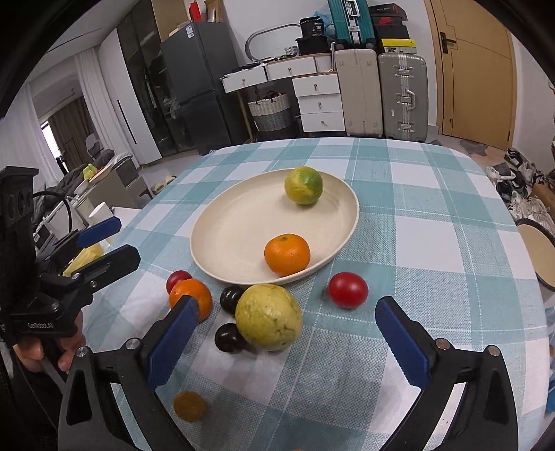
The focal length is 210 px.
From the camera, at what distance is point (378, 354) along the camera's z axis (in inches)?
5.13

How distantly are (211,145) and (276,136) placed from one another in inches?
30.32

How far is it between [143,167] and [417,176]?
3705 mm

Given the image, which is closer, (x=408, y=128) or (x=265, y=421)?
(x=265, y=421)

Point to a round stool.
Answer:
(538,250)

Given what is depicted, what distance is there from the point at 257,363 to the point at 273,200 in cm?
20.8

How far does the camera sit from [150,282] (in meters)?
0.232

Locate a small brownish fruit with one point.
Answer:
[190, 406]

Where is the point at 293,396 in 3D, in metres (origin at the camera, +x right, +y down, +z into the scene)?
(0.004, 0.111, 0.122)

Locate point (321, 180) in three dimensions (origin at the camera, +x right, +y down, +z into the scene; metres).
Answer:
(0.041, -0.072, 0.248)

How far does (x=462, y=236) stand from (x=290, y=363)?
22.1 cm

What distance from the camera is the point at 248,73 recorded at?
1278mm

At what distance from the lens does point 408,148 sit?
349 millimetres

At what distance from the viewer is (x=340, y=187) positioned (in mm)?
248

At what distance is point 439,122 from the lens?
137.6 cm

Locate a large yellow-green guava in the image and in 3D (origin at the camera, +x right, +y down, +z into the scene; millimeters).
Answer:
(269,317), at (-11, 48, 126)

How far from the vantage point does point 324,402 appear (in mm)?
114

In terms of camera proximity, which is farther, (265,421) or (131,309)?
(131,309)

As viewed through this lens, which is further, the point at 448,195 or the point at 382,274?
the point at 448,195

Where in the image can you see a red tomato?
[348,290]

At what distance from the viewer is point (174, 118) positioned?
1.913 meters
